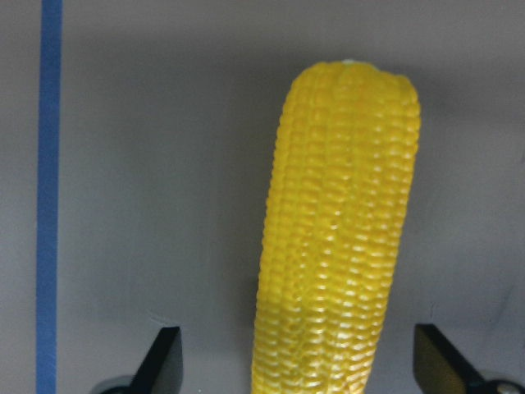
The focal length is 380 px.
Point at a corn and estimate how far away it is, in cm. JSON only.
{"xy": [349, 130], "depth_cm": 12.2}
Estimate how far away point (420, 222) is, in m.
0.167
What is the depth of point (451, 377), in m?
0.115
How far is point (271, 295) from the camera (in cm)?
13.5
